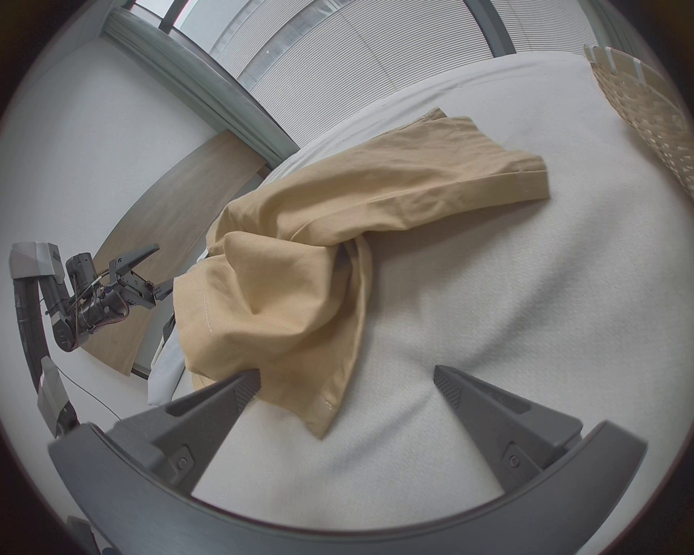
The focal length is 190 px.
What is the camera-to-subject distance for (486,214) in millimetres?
84

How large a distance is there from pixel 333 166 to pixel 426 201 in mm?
64

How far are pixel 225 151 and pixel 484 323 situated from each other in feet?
4.838

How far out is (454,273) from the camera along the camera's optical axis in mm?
82

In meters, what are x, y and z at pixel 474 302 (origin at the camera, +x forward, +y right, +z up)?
(0.070, 0.054, -0.011)

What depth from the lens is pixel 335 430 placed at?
75 millimetres

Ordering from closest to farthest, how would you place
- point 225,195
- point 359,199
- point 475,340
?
point 475,340, point 359,199, point 225,195

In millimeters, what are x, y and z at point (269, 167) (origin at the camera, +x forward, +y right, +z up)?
(1215, -579, 827)

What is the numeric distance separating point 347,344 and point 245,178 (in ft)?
4.381

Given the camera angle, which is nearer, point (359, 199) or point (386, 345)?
point (386, 345)

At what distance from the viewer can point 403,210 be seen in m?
0.085

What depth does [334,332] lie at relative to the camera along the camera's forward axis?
103 mm

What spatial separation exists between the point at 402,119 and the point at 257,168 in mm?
1224

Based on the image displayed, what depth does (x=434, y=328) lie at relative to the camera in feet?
0.247

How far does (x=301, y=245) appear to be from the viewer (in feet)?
0.316

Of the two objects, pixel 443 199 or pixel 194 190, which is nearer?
pixel 443 199

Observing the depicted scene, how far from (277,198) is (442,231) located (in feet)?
0.355

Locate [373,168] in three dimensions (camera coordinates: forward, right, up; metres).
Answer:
(0.102, 0.016, 0.066)

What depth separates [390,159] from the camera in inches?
4.12

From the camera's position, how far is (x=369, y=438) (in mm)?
65

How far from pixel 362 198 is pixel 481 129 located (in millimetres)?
149

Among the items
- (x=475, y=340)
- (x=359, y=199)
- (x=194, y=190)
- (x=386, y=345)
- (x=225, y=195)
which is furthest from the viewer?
(x=225, y=195)

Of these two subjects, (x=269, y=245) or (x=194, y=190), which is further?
(x=194, y=190)
